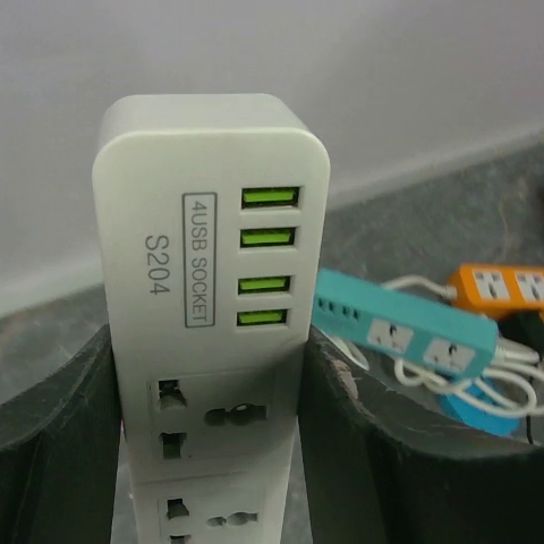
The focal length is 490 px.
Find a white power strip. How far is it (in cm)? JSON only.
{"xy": [210, 172], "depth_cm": 9.6}
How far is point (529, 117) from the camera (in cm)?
68.4
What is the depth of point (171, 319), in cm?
11.3
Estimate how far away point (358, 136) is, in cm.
54.3
